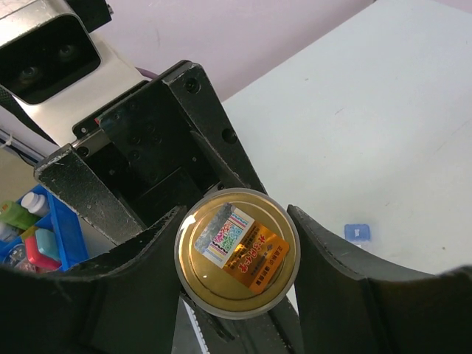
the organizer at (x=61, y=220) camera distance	65 centimeters
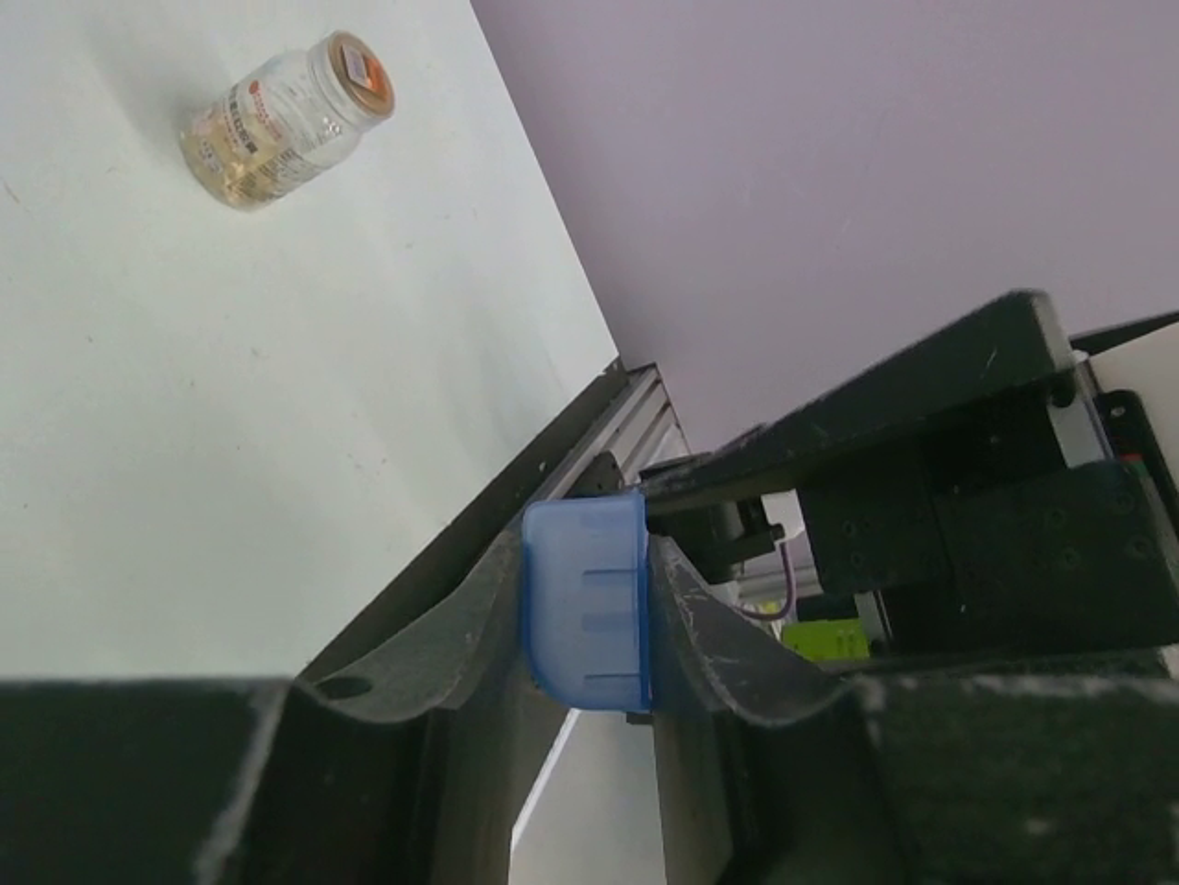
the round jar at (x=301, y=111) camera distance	31 centimeters
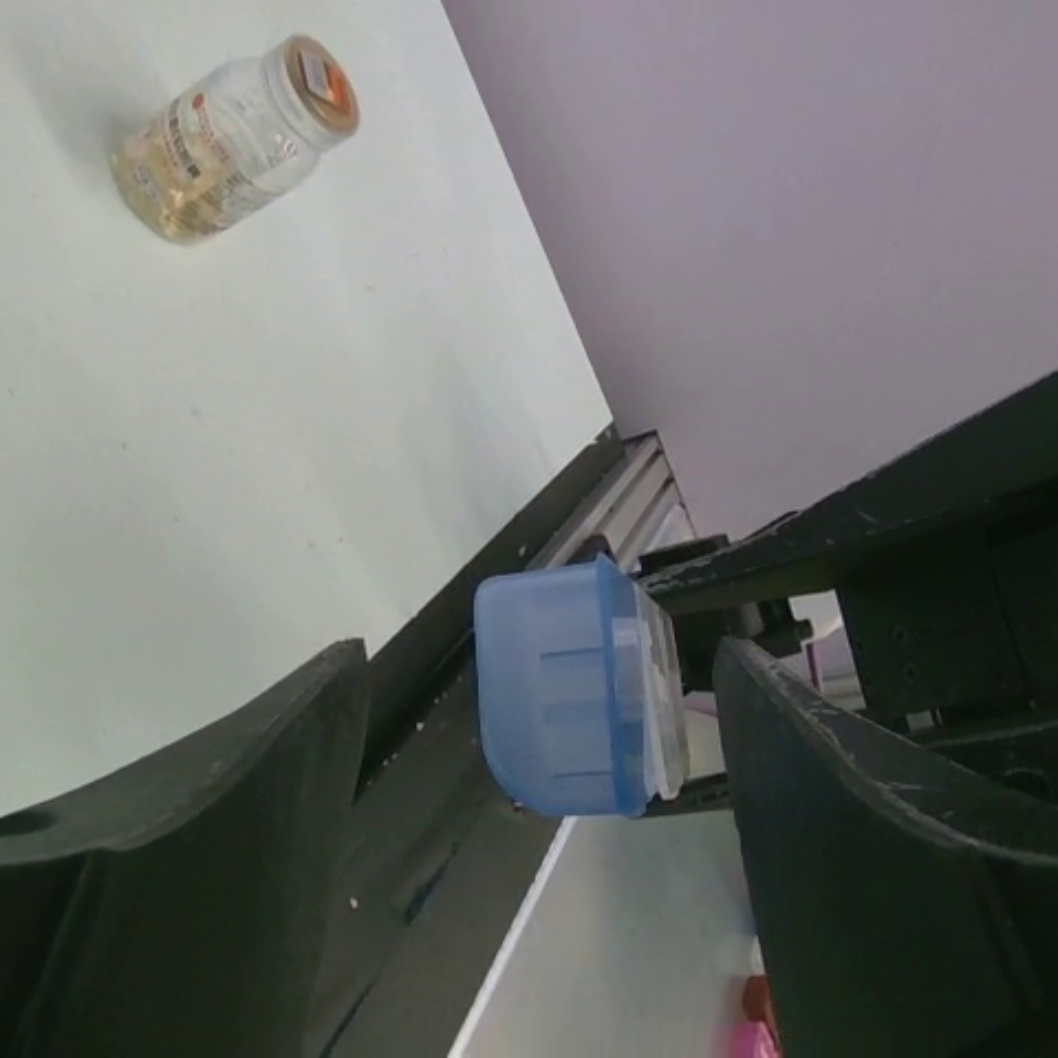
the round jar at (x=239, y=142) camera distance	33 centimeters
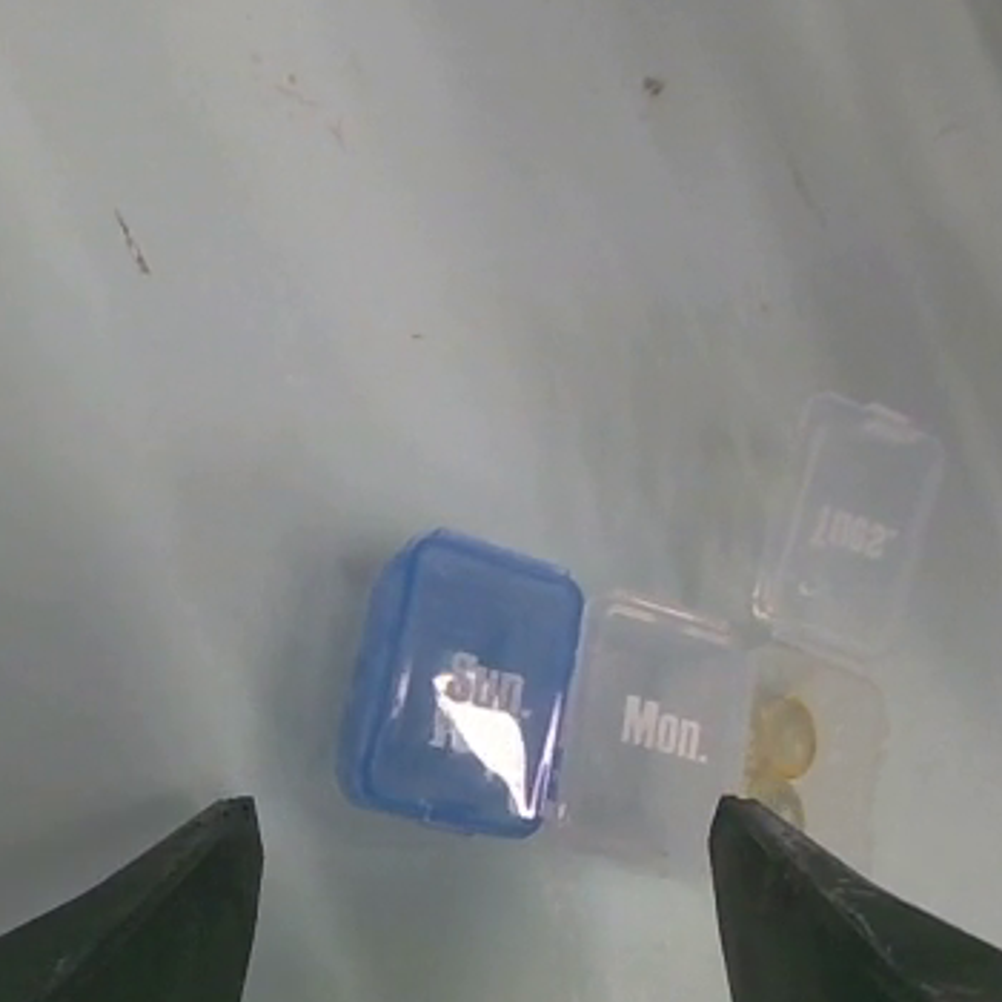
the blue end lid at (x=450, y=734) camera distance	15 centimeters
